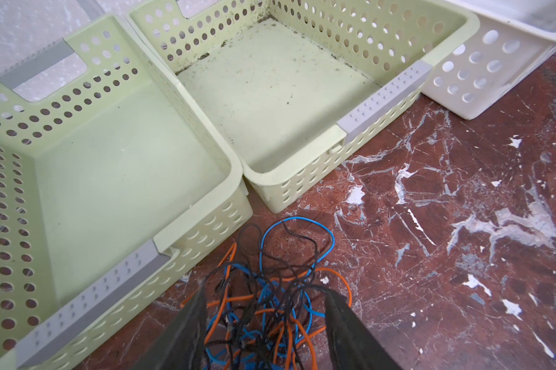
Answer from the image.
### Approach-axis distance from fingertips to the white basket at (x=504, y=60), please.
4.8 inches

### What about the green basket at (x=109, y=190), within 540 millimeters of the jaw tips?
yes

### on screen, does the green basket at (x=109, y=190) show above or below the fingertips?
above

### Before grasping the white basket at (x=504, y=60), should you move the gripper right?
yes

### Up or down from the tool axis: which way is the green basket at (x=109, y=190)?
down

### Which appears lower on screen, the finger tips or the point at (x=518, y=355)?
the point at (x=518, y=355)

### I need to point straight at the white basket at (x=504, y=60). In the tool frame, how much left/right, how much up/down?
right: 7.3 inches, up: 3.8 inches

